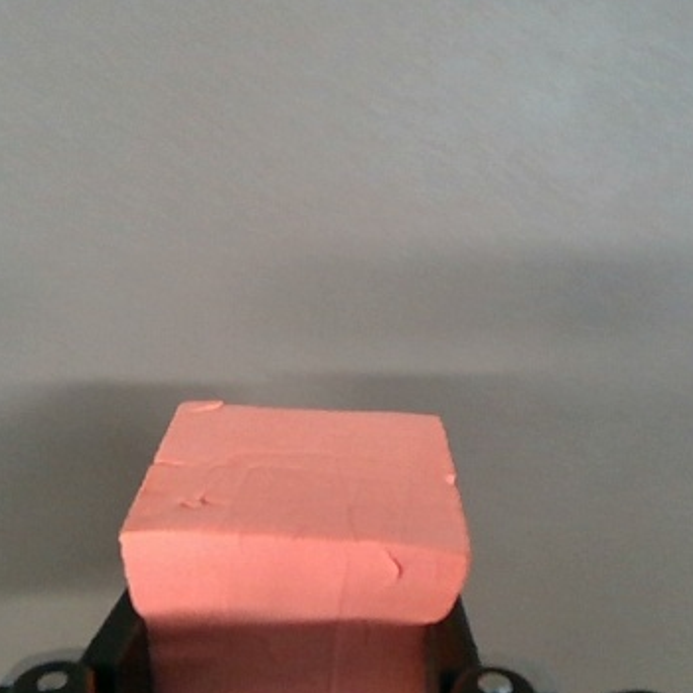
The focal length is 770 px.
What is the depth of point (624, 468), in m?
0.31
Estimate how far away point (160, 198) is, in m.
0.25
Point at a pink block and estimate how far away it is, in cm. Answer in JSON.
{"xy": [293, 539], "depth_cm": 12.9}
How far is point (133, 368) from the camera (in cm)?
25.9
